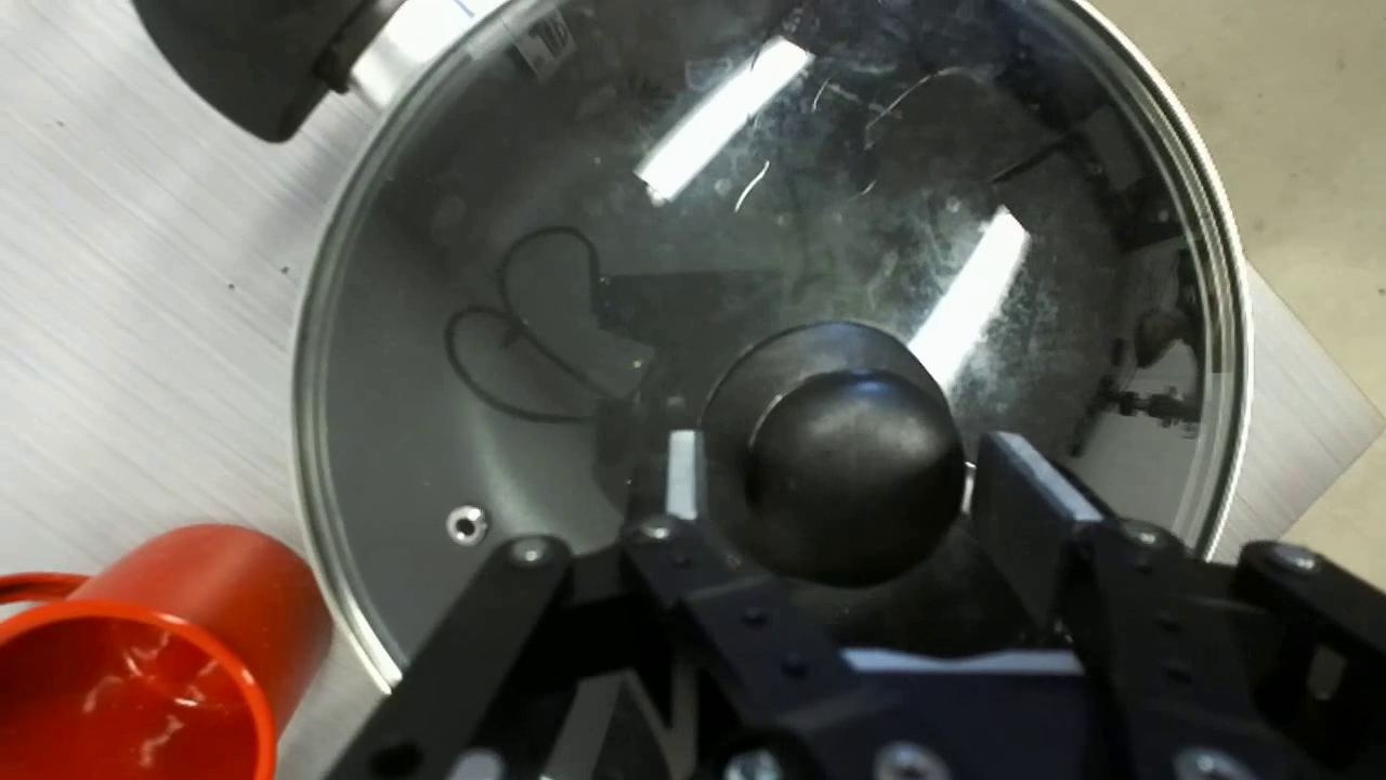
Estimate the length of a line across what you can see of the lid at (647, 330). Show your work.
Physical size ≈ 23.9 cm
Endpoints: (298, 345), (1242, 306)
Apparent size = √((1242 - 298)² + (345 - 306)²) = 945 px
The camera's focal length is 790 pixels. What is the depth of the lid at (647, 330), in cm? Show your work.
Depth = focal length · physical size / apparent size = 790 · 23.9 / 945 = 20.0 cm
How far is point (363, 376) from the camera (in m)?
0.197
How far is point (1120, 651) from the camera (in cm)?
9.2
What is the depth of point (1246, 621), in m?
0.114
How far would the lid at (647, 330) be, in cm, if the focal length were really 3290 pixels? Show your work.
Depth = focal length · physical size / apparent size = 3290 · 23.9 / 945 = 83.2 cm
